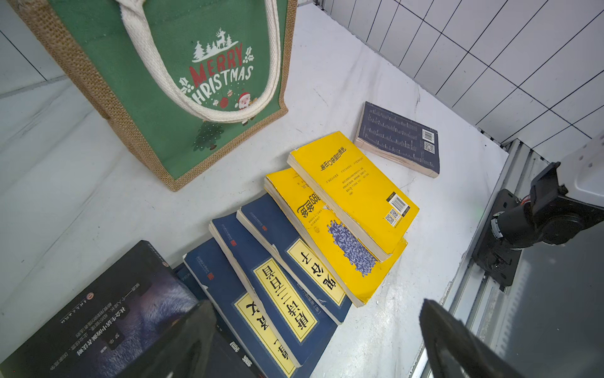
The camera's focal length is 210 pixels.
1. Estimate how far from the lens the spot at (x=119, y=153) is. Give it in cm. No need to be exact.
33 cm, roughly.
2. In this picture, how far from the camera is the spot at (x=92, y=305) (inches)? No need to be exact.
8 in from the camera.
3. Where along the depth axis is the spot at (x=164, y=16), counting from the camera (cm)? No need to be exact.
The camera is 18 cm from the spot at (x=164, y=16).
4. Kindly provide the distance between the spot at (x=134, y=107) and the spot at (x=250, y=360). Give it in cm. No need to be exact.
Best guess: 26 cm.
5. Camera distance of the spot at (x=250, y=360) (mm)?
Depth: 215 mm.
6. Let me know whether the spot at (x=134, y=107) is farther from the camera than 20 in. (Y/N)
N
